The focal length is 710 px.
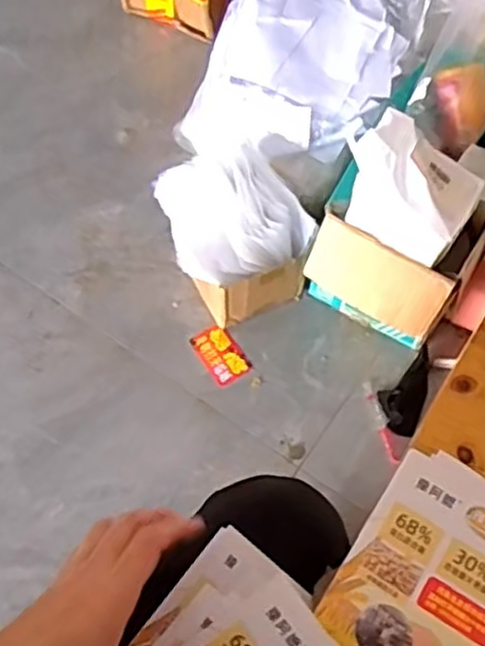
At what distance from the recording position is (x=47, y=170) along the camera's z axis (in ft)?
3.803

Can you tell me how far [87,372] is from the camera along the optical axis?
1022 millimetres

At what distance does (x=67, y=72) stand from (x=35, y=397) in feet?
1.965

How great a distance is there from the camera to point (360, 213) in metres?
0.861

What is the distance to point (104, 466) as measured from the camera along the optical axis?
0.974m

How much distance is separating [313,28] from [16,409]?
26.40 inches

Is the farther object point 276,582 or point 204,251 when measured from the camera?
point 204,251

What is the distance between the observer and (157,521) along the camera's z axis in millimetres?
398

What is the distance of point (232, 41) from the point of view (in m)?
0.998

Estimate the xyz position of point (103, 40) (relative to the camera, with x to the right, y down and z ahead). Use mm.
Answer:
(-247, -499, 1269)

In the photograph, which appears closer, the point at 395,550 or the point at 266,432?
the point at 395,550

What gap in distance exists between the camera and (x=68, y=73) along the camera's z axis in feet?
4.114

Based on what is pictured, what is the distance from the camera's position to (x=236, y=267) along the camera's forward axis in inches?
36.42

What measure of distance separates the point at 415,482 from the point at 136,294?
696 millimetres

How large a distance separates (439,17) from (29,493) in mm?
840

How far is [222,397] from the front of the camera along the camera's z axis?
39.52 inches

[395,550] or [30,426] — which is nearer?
[395,550]

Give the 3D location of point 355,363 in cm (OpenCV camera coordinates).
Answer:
(16.3, 5.9, 102.7)

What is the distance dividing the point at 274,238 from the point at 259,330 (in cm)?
17.2

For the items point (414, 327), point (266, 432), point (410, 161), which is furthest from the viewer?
point (266, 432)

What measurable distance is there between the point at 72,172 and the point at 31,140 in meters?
0.090

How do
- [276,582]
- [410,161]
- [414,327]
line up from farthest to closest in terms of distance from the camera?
[414,327]
[410,161]
[276,582]

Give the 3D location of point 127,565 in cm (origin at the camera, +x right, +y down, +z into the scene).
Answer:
(-6.3, 13.2, 37.7)
